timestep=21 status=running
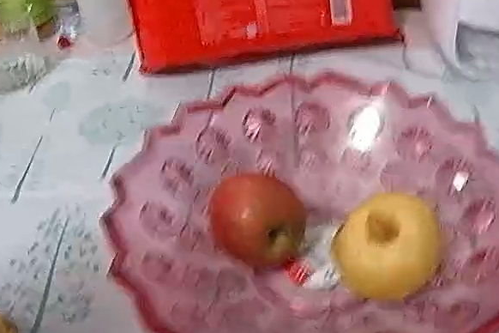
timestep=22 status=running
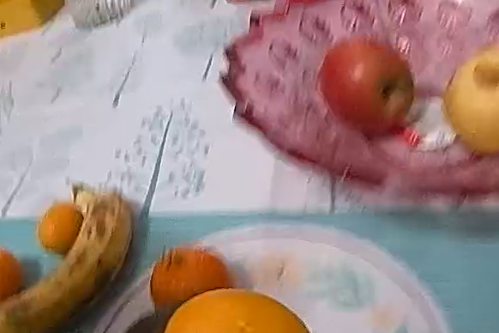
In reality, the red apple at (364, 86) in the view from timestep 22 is 2.8 inches wide.
